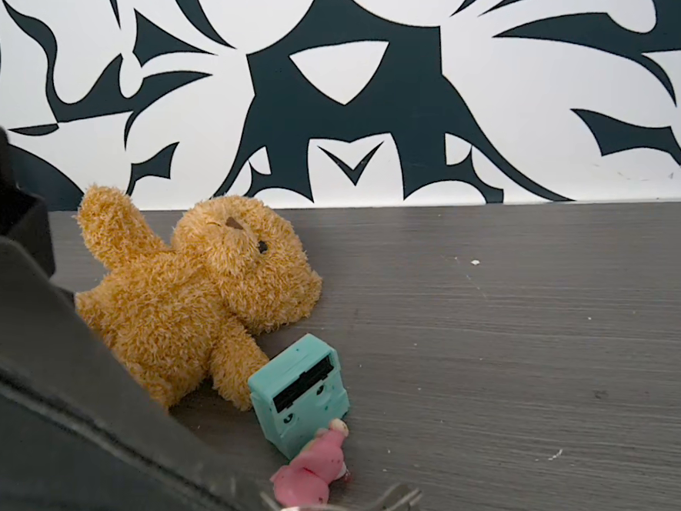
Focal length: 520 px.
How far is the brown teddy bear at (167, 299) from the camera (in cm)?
44.3
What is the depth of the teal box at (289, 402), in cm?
35.2
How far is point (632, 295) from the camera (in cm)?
43.4
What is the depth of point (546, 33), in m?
0.519
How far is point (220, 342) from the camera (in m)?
0.430
